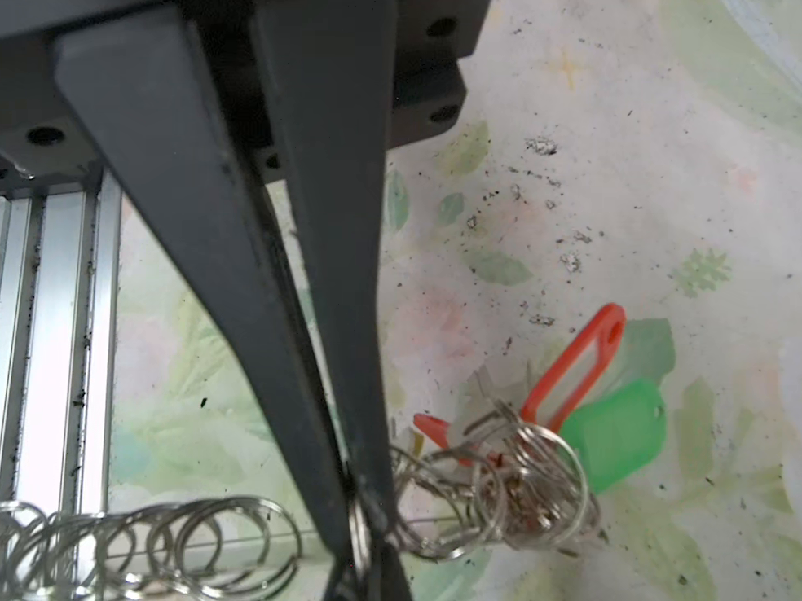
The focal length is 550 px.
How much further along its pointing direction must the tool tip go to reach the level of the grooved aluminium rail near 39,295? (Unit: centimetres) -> 19.2 centimetres
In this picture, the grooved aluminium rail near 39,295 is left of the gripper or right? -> left
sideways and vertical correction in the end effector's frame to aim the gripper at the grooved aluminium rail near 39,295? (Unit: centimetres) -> left by 16.9 centimetres; down by 5.8 centimetres
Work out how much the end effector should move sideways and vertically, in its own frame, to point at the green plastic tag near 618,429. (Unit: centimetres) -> right by 12.3 centimetres; down by 9.7 centimetres
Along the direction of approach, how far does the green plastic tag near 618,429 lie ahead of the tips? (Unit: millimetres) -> 137 millimetres
